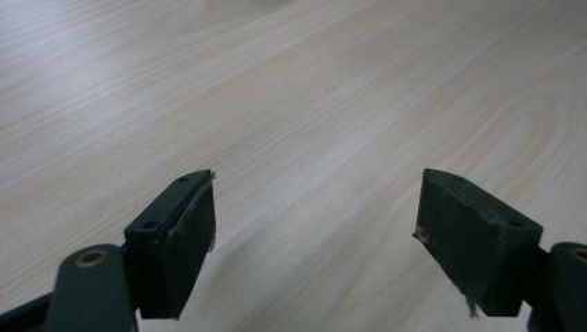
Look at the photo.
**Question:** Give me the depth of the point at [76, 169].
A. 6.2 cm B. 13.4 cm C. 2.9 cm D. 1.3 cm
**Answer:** B. 13.4 cm

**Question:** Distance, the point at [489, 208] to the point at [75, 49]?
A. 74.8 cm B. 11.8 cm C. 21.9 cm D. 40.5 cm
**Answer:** C. 21.9 cm

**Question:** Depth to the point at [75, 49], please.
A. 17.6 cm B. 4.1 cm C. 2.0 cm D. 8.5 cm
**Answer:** A. 17.6 cm

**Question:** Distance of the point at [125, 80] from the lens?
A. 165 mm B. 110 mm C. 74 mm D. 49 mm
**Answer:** A. 165 mm

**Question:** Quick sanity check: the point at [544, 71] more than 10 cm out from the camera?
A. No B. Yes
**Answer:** B. Yes

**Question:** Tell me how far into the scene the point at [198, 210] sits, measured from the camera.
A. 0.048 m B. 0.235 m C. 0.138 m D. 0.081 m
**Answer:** D. 0.081 m

